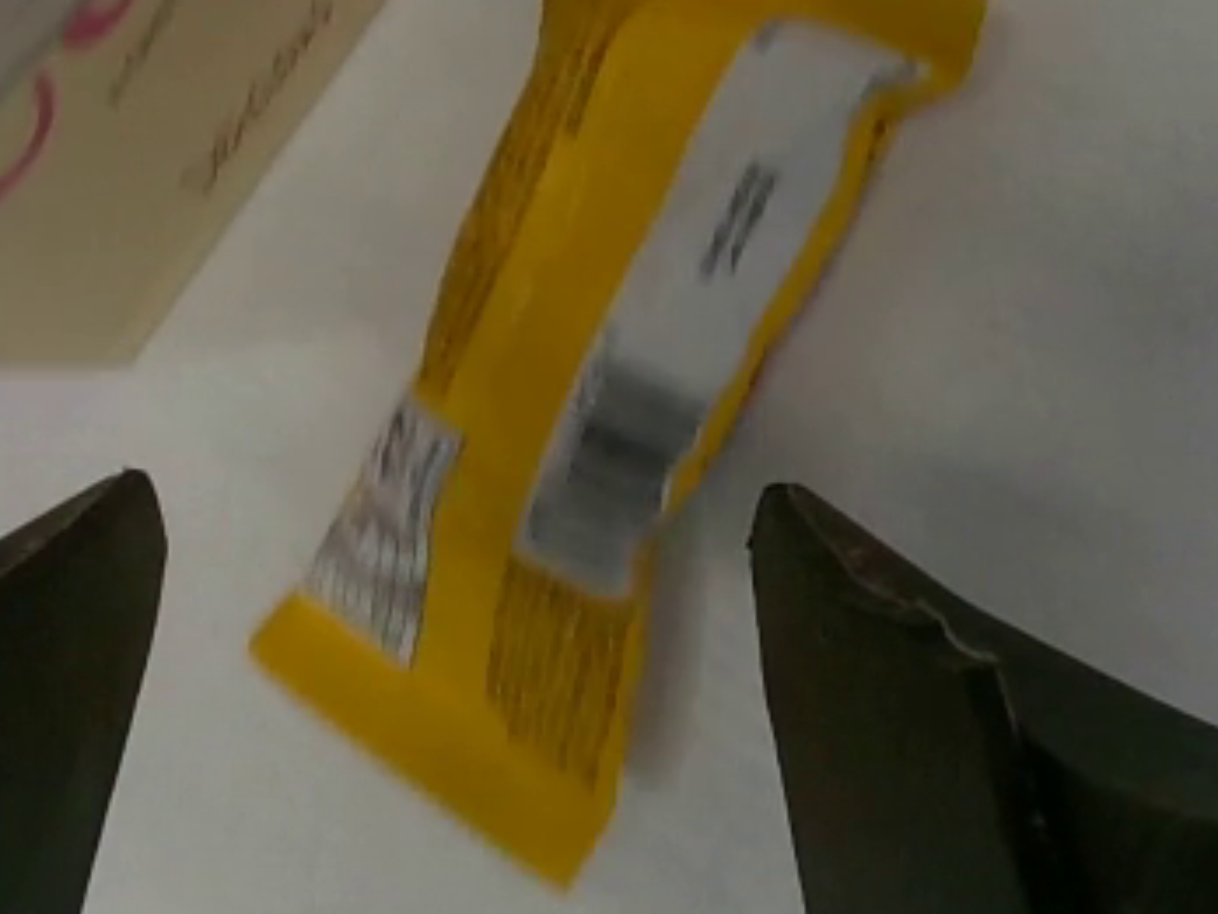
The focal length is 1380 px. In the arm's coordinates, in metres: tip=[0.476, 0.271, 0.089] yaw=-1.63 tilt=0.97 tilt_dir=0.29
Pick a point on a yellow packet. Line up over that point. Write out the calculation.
Yellow packet: pixel (733, 61)
Where the gripper would land: (594, 488)
Offset right in the image ≈ 0.019 m
Offset up in the image ≈ 0.055 m
Image right, in the arm's axes = (cos(yaw), sin(yaw)) = (cos(-1.63), sin(-1.63)) = (-0.059, -0.998)
Image up, in the arm's axes = (-sin(yaw), cos(yaw)) = (0.998, -0.059)
Move = offset right × image right + offset up × image up = 0.019 × (-0.059, -0.998) + 0.055 × (0.998, -0.059) = (0.054, -0.022) m
Target = tip + move = (0.476, 0.271) + (0.054, -0.022) = (0.530, 0.249) m
Length of the move = √(0.054² + (-0.022)²) = 0.058 m
Lined up before the move (within 0.02 m)? 0.058 ≥ 0.02, so no
